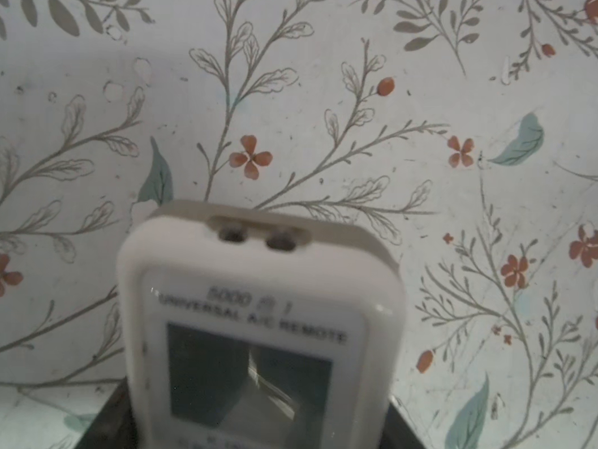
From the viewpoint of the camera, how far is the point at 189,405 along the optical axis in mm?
71

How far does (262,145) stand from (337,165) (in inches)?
1.14

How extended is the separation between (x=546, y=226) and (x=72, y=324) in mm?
182

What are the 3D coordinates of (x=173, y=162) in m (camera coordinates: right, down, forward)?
(-0.043, -0.020, 0.122)

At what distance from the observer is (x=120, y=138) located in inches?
4.59

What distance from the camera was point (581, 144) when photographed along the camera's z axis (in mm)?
174

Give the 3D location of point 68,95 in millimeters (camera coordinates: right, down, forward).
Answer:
(-75, -39, 110)

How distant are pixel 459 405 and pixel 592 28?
156 mm

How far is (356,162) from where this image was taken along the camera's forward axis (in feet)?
0.469

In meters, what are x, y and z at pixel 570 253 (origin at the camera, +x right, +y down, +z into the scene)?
(0.109, 0.010, 0.175)

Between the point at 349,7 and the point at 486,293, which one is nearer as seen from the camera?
the point at 349,7

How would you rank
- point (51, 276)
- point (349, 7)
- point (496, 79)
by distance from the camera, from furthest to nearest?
1. point (496, 79)
2. point (349, 7)
3. point (51, 276)

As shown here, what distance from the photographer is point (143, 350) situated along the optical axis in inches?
2.59

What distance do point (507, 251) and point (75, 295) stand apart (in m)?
0.161

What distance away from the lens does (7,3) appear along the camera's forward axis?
0.336 ft

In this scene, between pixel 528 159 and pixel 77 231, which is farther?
pixel 528 159

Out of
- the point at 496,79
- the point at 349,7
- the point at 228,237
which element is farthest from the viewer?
the point at 496,79

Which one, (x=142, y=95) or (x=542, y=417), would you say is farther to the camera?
(x=542, y=417)

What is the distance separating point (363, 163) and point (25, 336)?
125 millimetres

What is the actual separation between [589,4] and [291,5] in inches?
5.22

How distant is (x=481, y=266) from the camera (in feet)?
0.533

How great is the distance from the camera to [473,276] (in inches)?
6.36

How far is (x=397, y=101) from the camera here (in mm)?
147
